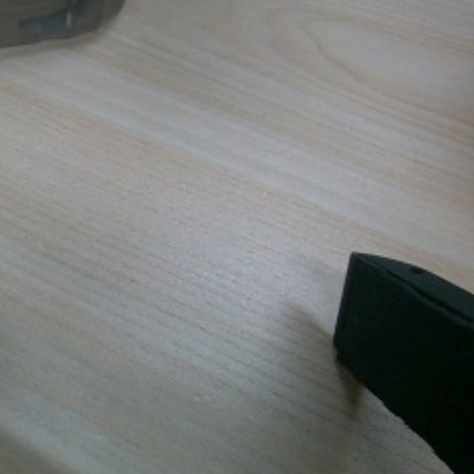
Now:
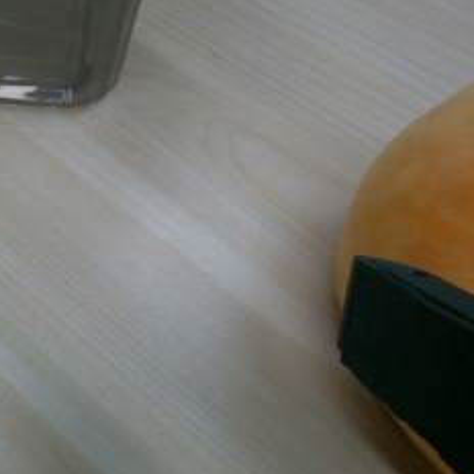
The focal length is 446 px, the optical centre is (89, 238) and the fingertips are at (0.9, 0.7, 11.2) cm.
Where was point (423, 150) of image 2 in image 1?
out of view
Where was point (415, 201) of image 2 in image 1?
out of view
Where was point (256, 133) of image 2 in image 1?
[340, 16]
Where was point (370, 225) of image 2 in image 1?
out of view
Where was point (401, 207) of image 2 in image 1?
out of view
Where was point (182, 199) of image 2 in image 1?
[280, 126]
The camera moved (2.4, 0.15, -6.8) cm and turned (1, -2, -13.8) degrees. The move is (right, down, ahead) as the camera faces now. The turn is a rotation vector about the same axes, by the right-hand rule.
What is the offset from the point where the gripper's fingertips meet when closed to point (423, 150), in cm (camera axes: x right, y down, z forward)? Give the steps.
Match in image 1: out of view, so can't triangulate
Estimated depth: about 12.2 cm
Right of the camera: about 9.3 cm
Down from the camera: about -2.4 cm
From the fingertips = (right, down, depth) - fingertips = (9.3, -2.4, 12.2) - (0.9, 0.7, 11.2) = (8.4, -3.1, 1.0) cm
Between the fingers? no
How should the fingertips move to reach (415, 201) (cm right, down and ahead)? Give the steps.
Match in image 1: out of view, so can't triangulate
Estimated depth: about 11.8 cm
Right of the camera = (x - centre x) * depth / focal length = (415 - 89) * 11.8 / 446 = 8.6 cm
Down from the camera = (y - centre y) * depth / focal length = (201 - 238) * 11.8 / 446 = -1.0 cm
From the fingertips = (right, down, depth) - fingertips = (8.6, -1.0, 11.8) - (0.9, 0.7, 11.2) = (7.7, -1.7, 0.6) cm
Between the fingers? no
